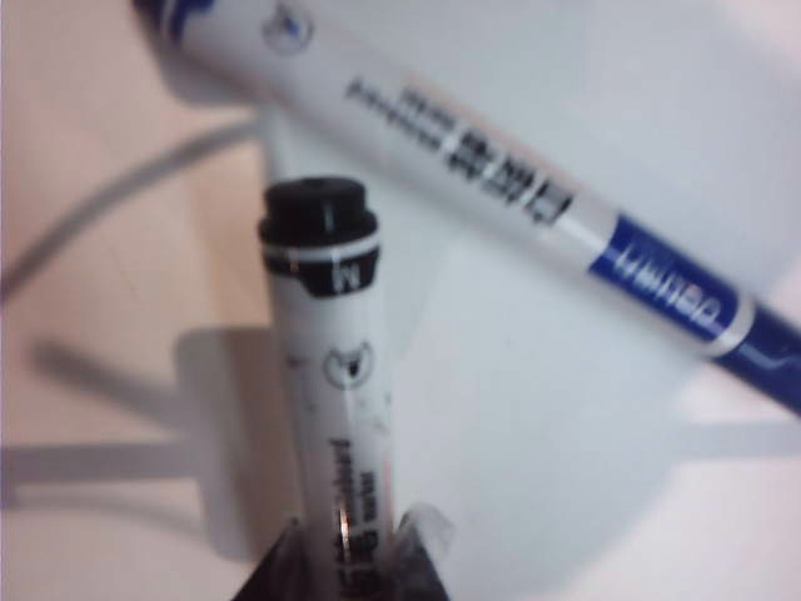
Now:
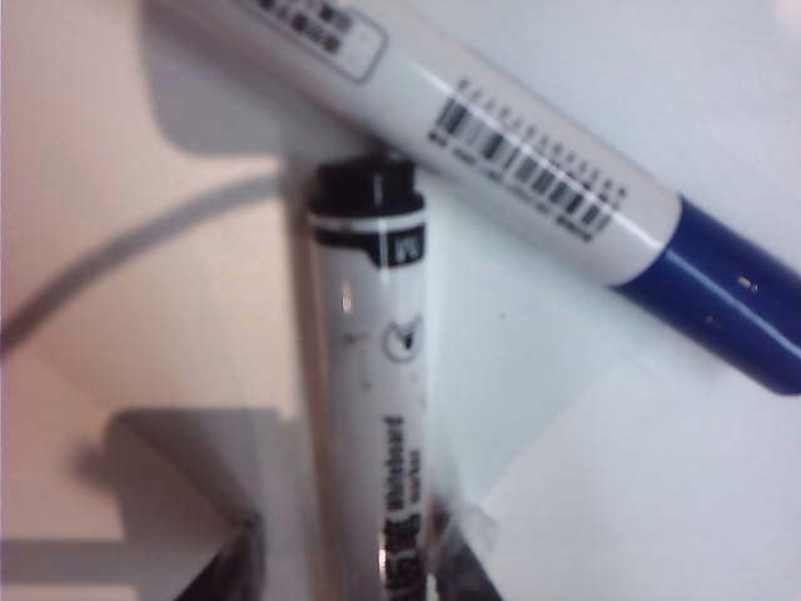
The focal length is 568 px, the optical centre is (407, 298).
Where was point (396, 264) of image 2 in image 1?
moved
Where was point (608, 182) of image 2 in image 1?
moved
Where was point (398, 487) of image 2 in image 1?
moved
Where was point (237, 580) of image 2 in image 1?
on the gripper
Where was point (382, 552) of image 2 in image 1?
moved
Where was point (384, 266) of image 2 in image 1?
moved
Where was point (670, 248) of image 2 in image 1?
moved
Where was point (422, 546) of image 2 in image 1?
moved
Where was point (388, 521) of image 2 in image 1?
moved
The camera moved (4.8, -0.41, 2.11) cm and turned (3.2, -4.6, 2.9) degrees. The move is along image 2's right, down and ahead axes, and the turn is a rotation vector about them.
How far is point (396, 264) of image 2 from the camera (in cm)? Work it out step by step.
Match in image 1: it moved, so can't triangulate
Depth ≈ 7.1 cm
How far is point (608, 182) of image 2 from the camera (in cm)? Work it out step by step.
Match in image 1: it moved, so can't triangulate
Depth ≈ 6.8 cm
